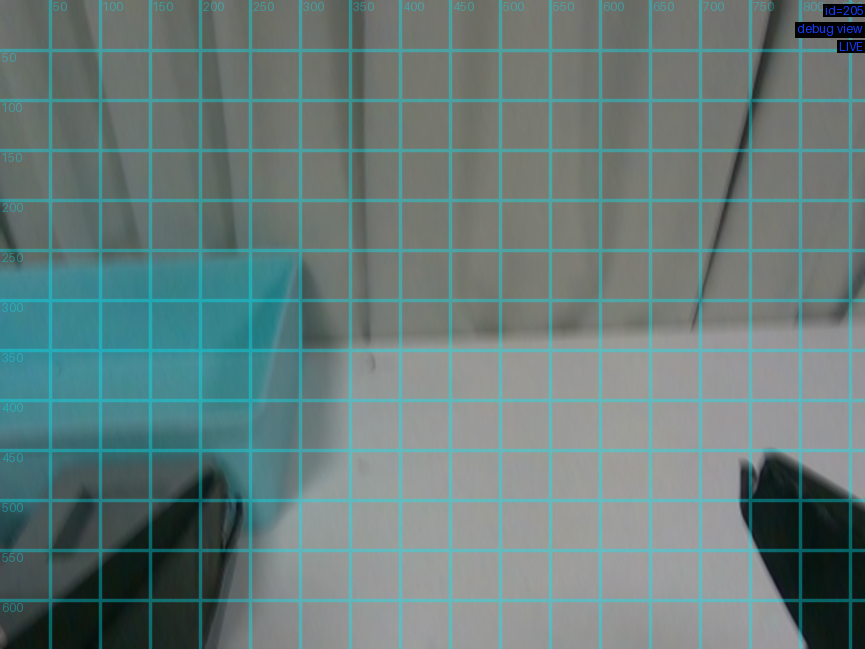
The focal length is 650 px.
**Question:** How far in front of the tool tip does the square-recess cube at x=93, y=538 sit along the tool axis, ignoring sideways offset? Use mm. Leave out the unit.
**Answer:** 168

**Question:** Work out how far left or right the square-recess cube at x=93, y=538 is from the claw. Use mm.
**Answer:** 180 left

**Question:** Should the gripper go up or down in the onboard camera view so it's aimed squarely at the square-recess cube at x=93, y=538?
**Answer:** down

